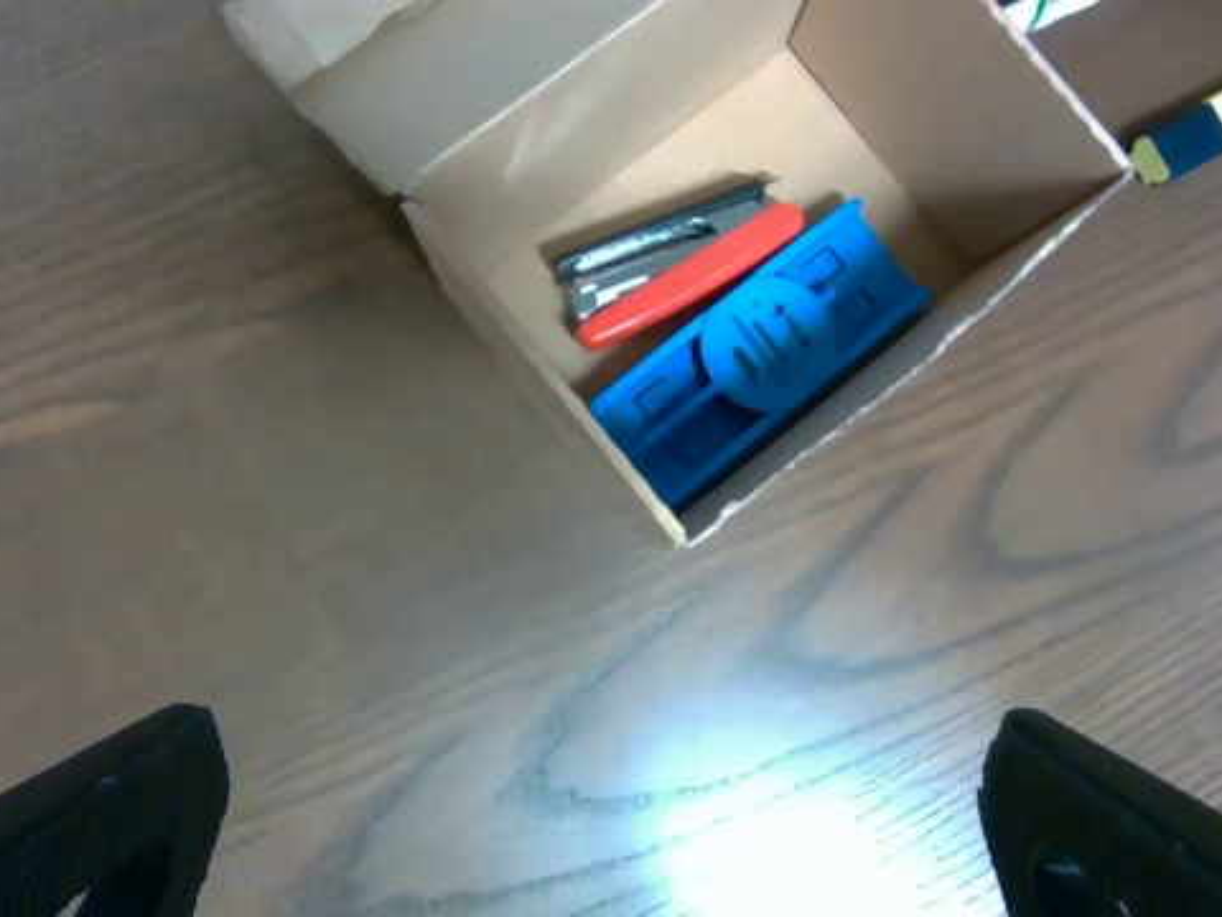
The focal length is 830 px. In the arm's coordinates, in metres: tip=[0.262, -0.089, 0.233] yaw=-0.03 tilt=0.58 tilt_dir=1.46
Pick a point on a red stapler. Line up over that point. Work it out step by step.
Red stapler: pixel (653, 235)
Where the gripper would land: (560, 617)
Error right in the image: about 0.035 m
Error up in the image: about 0.155 m
Image right, in the arm's axes = (cos(yaw), sin(yaw)) = (cos(-0.03), sin(-0.03)) = (1.000, -0.030)
Image up, in the arm's axes = (-sin(yaw), cos(yaw)) = (0.030, 1.000)
Move = error right * image right + error up * image up = 0.035 * (1.000, -0.030) + 0.155 * (0.030, 1.000) = (0.040, 0.154) m
New position = tip + move = (0.262, -0.089) + (0.040, 0.154) = (0.302, 0.065) m
Distance to move = sqrt(0.040^2 + 0.154^2) = 0.159 m
Lined up to begin with (within 0.02 m)? 0.159 >= 0.02, so no
